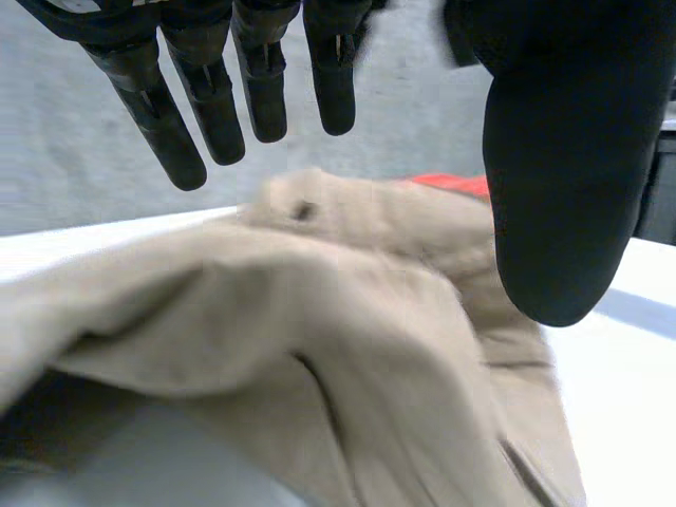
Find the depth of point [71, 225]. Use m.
0.640 metres.
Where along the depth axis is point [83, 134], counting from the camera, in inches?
24.3 inches.
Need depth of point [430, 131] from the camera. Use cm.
103.6 centimetres.
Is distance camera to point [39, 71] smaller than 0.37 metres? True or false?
False.
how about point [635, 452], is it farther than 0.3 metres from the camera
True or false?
False.
